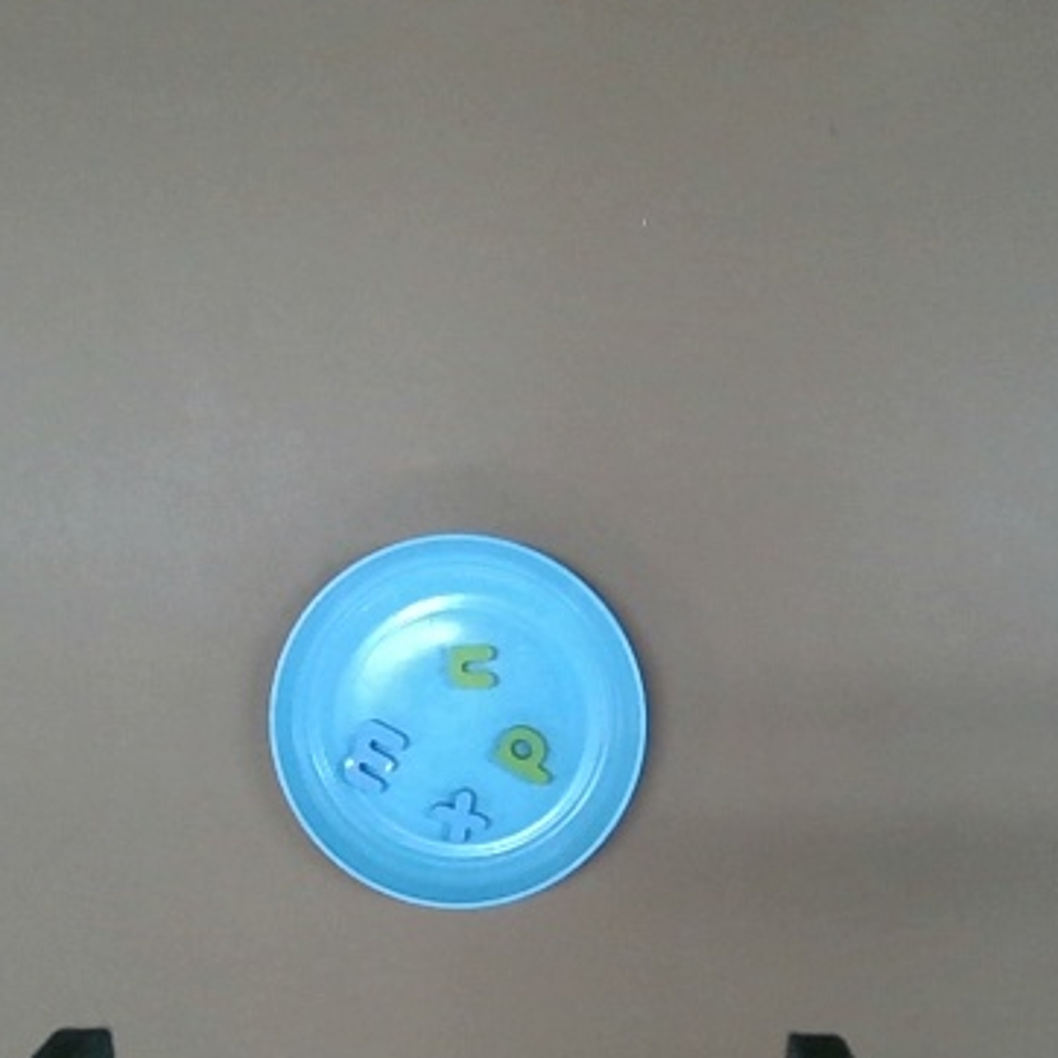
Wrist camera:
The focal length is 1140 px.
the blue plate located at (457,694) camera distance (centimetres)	62
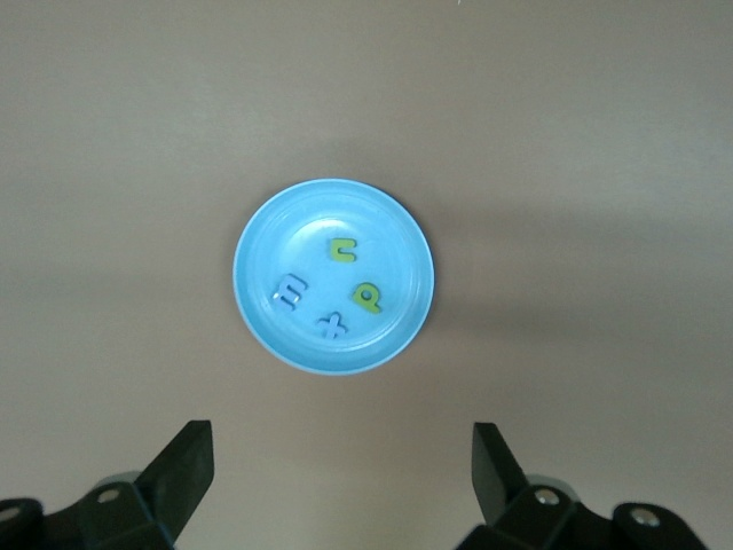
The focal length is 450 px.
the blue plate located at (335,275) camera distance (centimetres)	46
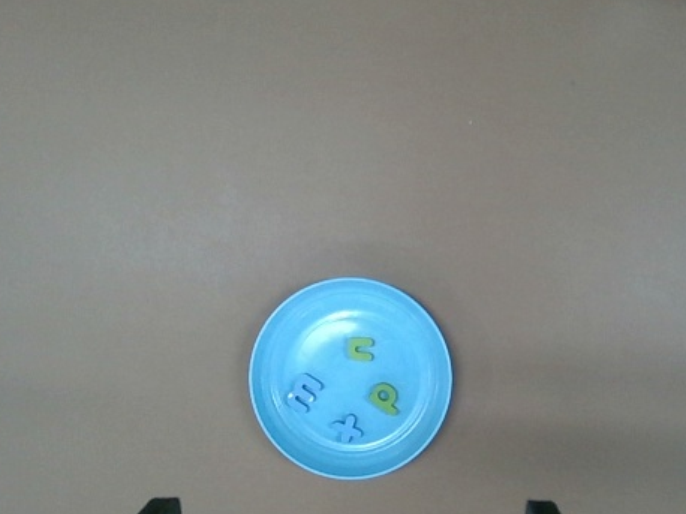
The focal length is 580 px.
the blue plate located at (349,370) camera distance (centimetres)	59
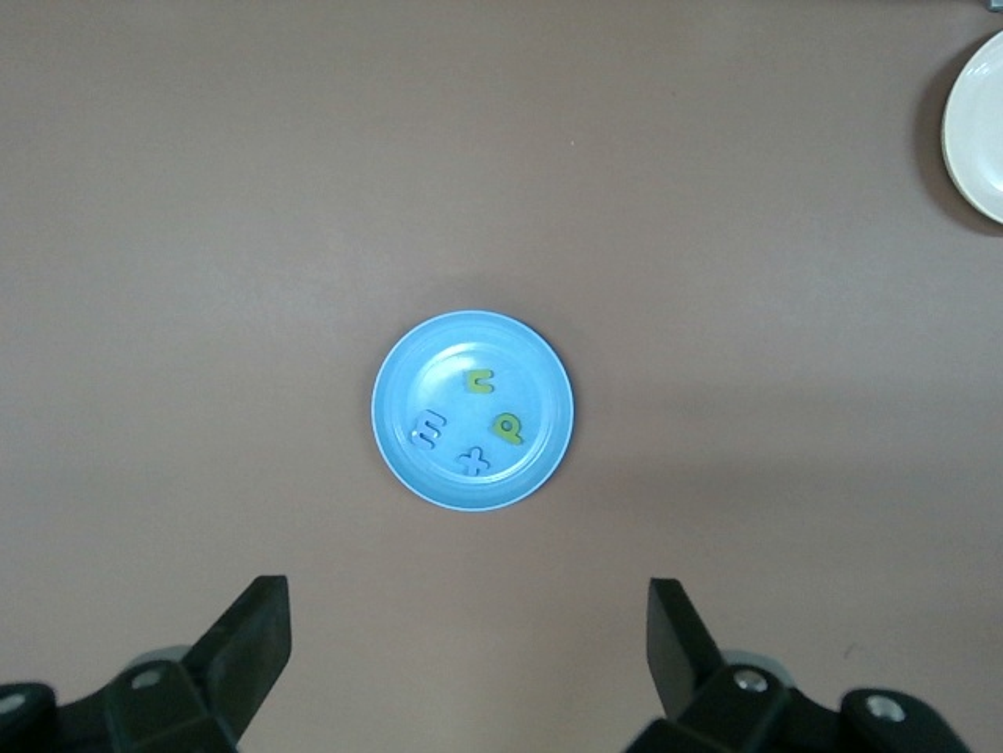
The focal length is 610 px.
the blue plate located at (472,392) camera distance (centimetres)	62
